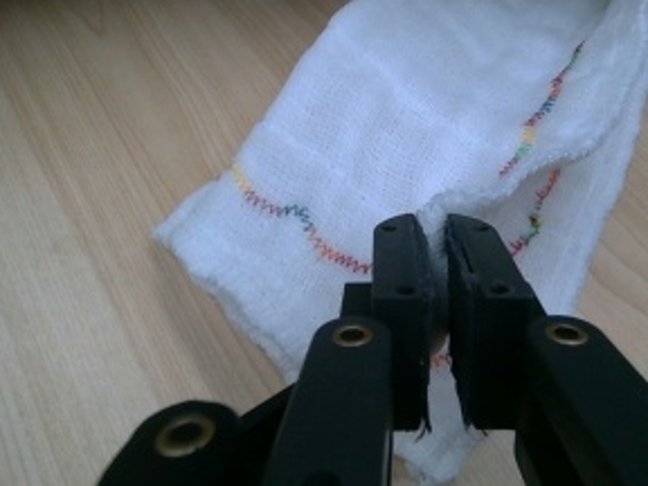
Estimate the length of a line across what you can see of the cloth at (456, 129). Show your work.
Real size ≈ 13.6 cm
Edge pixels: (329, 25), (593, 243)
Size in the image = √((593 - 329)² + (243 - 25)²) = 342 px
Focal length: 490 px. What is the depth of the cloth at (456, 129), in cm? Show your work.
Distance from the camera = focal length · real size / size in the image = 490 · 13.6 / 342 = 19.5 cm
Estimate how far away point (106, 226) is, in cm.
16.5
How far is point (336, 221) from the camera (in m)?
0.167
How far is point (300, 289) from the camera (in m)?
0.155
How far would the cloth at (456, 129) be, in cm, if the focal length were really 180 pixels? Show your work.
Distance from the camera = focal length · real size / size in the image = 180 · 13.6 / 342 = 7.2 cm
